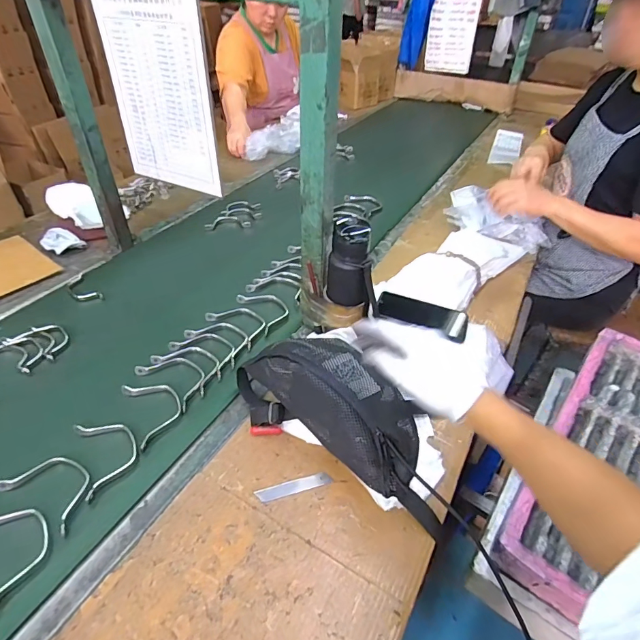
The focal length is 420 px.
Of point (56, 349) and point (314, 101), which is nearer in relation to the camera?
point (314, 101)

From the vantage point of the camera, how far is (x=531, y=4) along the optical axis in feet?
5.580

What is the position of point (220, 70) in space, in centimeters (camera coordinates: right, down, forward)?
(-39.6, -99.2, 165.6)

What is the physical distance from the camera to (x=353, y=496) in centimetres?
56.1

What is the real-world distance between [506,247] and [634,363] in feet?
1.156

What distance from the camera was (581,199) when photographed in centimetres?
96.5

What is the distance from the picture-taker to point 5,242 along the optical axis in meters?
0.960

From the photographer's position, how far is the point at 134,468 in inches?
22.64

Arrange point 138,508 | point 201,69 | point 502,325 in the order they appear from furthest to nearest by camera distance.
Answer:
point 502,325 > point 201,69 > point 138,508

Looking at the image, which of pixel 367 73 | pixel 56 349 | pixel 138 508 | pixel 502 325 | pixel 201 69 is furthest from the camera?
pixel 367 73

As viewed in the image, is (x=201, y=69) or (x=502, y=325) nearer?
(x=201, y=69)

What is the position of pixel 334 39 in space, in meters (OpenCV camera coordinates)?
(0.017, -0.334, 0.497)

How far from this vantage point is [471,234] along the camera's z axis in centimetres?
100.0

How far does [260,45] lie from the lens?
1652 millimetres

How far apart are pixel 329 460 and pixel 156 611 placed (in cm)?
26.7

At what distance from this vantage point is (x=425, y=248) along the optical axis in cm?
103.1

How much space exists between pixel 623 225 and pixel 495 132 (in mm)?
1113

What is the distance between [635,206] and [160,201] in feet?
3.828

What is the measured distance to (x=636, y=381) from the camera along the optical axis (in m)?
0.848

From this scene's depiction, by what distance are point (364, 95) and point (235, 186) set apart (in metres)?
1.056

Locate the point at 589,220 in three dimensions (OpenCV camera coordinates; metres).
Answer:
(0.556, -0.206, 0.861)

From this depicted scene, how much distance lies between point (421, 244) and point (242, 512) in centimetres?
75.9
